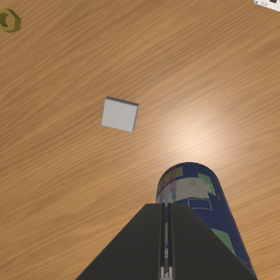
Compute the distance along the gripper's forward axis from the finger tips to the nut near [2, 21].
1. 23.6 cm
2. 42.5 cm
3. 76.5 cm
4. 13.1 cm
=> 4. 13.1 cm
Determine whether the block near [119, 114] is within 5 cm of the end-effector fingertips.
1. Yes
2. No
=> 2. No
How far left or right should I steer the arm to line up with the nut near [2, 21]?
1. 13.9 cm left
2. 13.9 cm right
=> 1. 13.9 cm left
